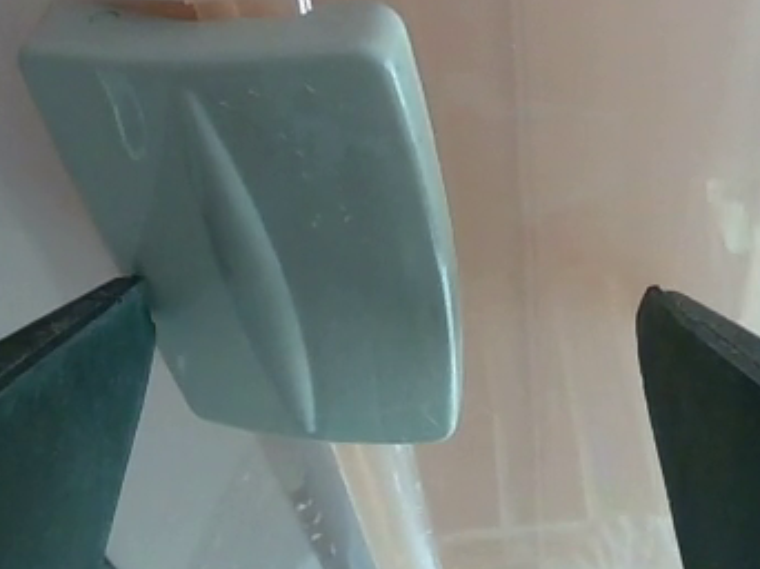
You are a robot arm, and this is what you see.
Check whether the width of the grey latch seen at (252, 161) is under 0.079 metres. yes
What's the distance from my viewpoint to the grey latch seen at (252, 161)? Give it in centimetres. 12.1 centimetres
